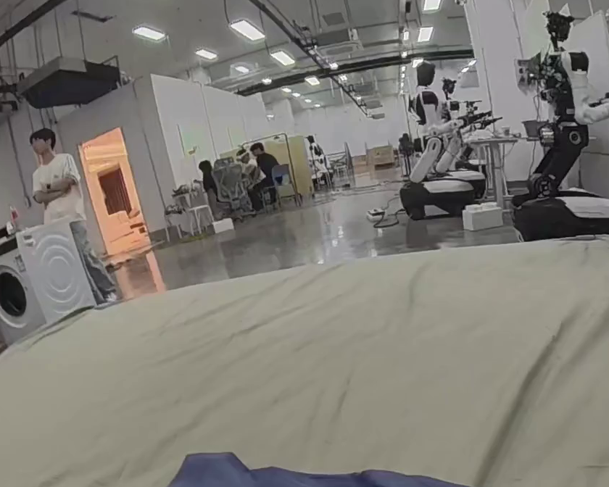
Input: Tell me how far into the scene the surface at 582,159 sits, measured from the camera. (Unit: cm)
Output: 351.4 cm.
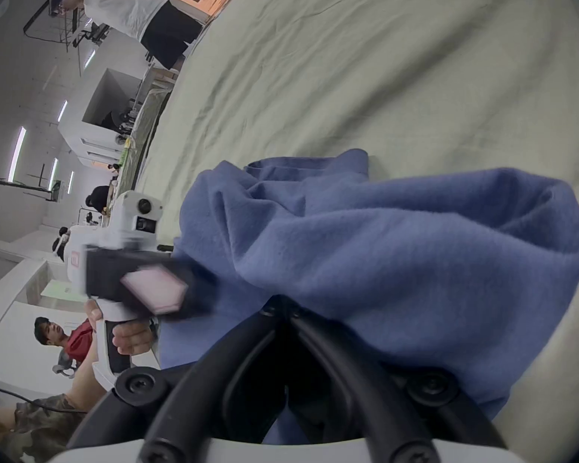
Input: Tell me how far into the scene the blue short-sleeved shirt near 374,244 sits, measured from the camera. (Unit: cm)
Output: 6.5 cm.
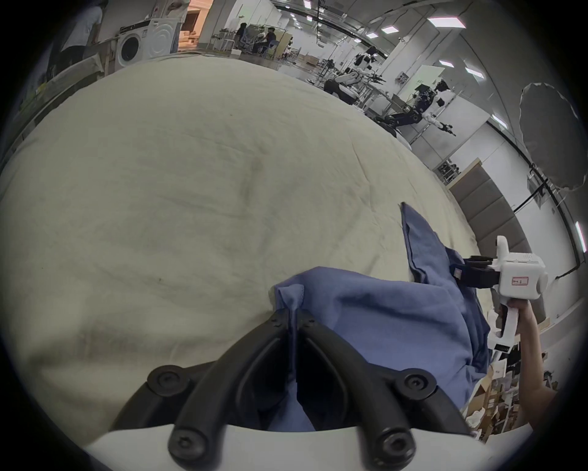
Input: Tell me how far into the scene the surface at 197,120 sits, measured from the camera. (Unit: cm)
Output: 15.7 cm.
